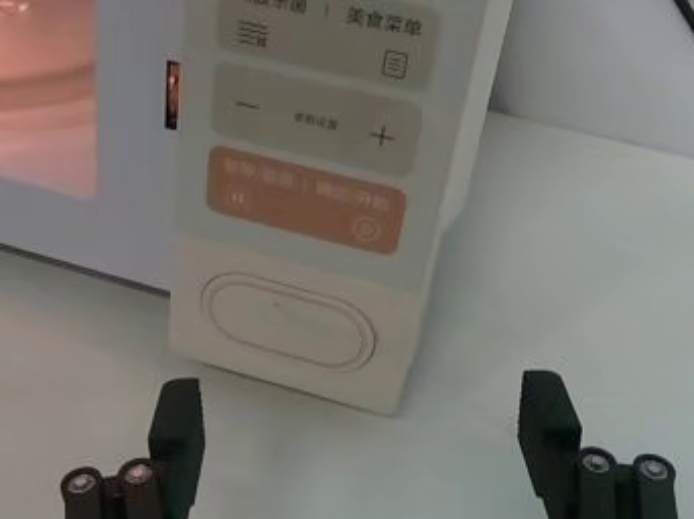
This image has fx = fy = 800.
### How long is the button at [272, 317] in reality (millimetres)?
About 56 mm.

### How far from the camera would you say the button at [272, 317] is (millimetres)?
About 256 mm.

